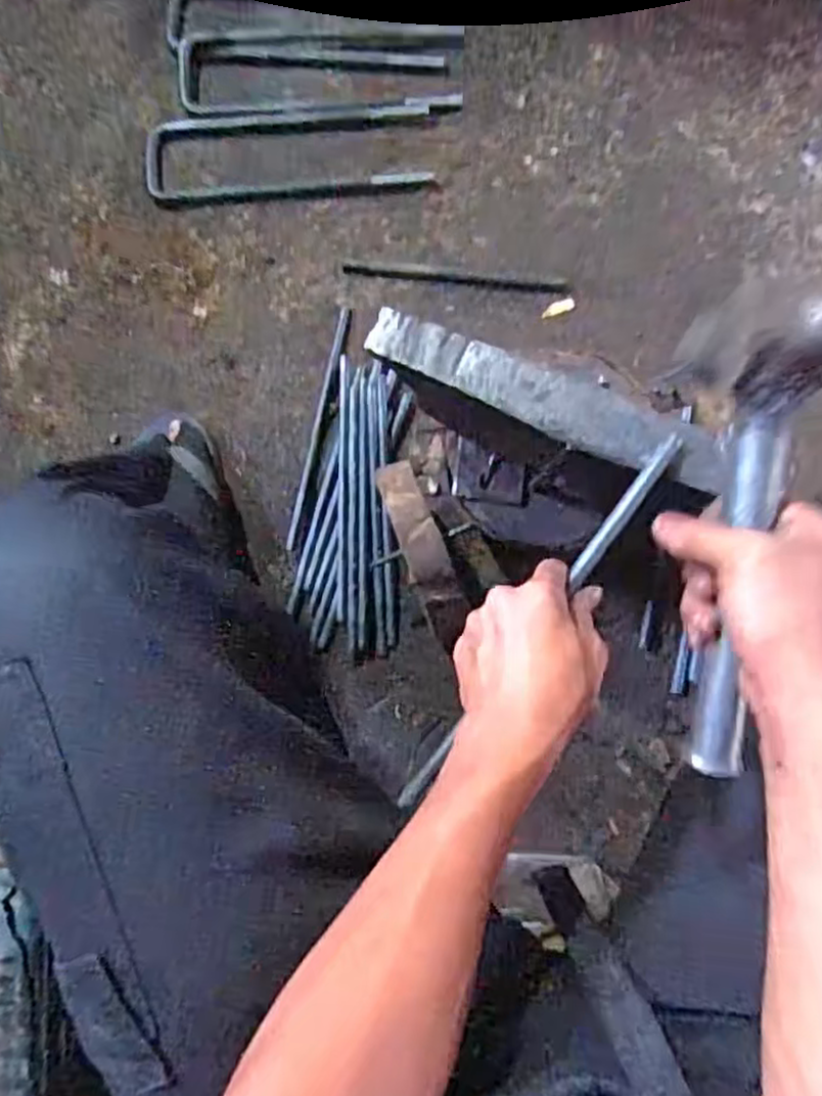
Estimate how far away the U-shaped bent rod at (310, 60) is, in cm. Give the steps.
Endpoints: (178, 92), (461, 94)
Real size ≈ 36.6 cm
Apparent size = √((461 - 178)² + (94 - 92)²) = 283 px
Focal length ≈ 740 px
Depth = focal length × real size / apparent size = 740 × 36.6 / 283 = 95.7 cm
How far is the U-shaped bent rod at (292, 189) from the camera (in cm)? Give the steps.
Endpoints: (147, 193), (431, 173)
Real size ≈ 36.3 cm
Apparent size = √((431 - 147)² + (193 - 173)²) = 285 px
Depth = focal length × real size / apparent size = 740 × 36.3 / 285 = 94.3 cm
